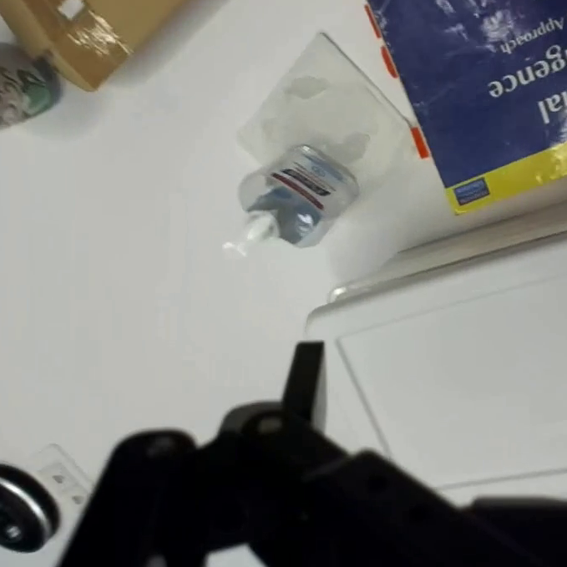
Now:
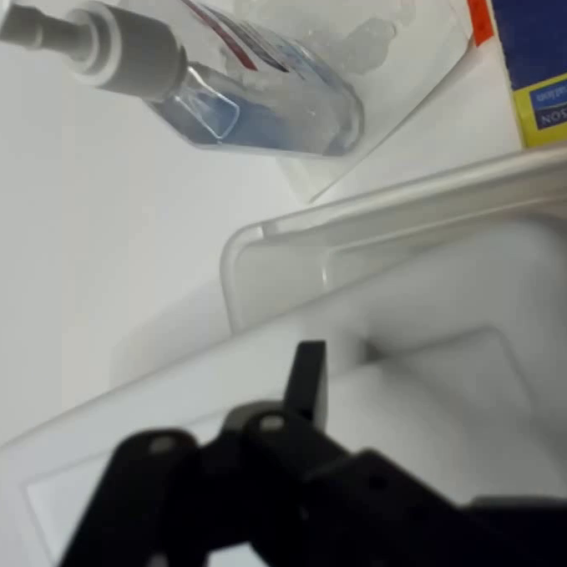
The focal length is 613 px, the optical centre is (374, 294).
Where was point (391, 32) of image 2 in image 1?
[366, 138]
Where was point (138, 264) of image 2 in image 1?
[220, 277]
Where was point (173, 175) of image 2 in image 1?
[236, 223]
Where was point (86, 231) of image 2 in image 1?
[176, 261]
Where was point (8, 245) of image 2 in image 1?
[114, 275]
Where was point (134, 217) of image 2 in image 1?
[211, 250]
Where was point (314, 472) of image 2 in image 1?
on the gripper
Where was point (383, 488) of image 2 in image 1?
on the gripper
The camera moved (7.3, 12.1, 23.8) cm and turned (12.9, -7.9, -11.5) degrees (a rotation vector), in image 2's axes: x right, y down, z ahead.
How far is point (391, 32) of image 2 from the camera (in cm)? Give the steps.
Same point in image 1: (366, 138)
Lens distortion: small
Without the rotation = (366, 138) rotated by (-12.9, 7.9, 11.5) degrees = (467, 288)
Shift in y = 288 − 32 = 256 px
Pixels from centre = 288 − 294 = -6 px
Depth = (focal length × move down − pixels from centre × move ahead) ÷ shift = (613 × 12.1 − (-6) × 23.8) ÷ 256 = (7417.3 − (-142.8)) ÷ 256 = 7560.1 ÷ 256 = 29.5 cm
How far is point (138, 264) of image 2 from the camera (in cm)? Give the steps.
Same point in image 1: (220, 277)
Lens distortion: small
Without the rotation = (220, 277) rotated by (-12.9, 7.9, 11.5) degrees = (298, 393)
Shift in x = 298 − 138 = 160 px
Pixels from centre = 298 − 374 = -76 px
Depth = (focal length × move right − pixels from centre × move ahead) ÷ shift = (613 × 7.3 − (-76) × 23.8) ÷ 160 = (4474.9 − (-1808.8)) ÷ 160 = 6283.7 ÷ 160 = 39.3 cm
